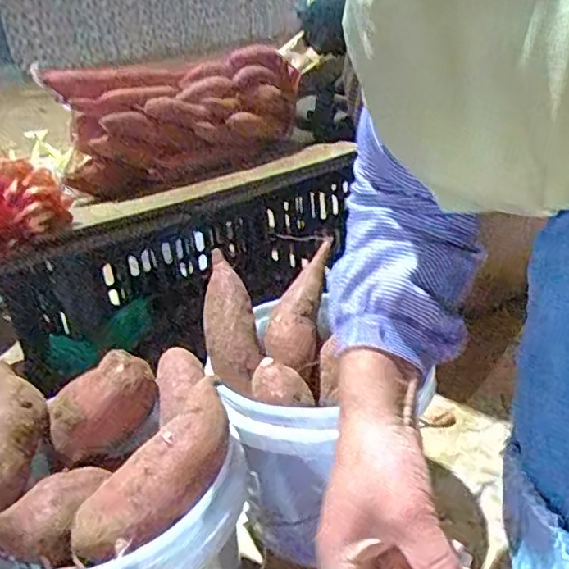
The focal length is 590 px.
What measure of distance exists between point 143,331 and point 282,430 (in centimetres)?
27.0

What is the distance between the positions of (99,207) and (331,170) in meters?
0.323

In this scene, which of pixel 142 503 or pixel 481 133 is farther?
pixel 142 503

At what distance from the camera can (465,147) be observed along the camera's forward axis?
243mm

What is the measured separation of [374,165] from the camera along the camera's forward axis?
1.255 ft

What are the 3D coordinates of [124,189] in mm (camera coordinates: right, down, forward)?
(-193, -114, 710)

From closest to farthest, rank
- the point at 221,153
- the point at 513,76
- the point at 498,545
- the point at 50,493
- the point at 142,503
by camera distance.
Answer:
1. the point at 513,76
2. the point at 142,503
3. the point at 50,493
4. the point at 498,545
5. the point at 221,153

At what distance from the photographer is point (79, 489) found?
42.5cm

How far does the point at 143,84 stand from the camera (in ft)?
2.390

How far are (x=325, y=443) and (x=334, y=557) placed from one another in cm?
15.6

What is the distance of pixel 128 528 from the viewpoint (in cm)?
37.1

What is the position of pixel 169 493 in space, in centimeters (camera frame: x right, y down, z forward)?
(-7.4, 13.4, 37.8)

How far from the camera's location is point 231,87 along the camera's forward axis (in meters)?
0.793

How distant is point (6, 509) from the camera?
1.337ft

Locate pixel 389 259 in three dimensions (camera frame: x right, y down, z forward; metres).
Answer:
(0.066, -0.016, 0.370)

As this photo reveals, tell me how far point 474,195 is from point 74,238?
0.444 m

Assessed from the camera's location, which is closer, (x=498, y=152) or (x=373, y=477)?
(x=498, y=152)

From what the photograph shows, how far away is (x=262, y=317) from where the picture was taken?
627mm

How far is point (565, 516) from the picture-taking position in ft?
0.895

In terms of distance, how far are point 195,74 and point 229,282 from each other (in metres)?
0.369

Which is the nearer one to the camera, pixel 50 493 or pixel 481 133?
pixel 481 133

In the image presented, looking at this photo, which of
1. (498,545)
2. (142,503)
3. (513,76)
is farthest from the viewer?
(498,545)

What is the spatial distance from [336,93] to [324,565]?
90.5cm
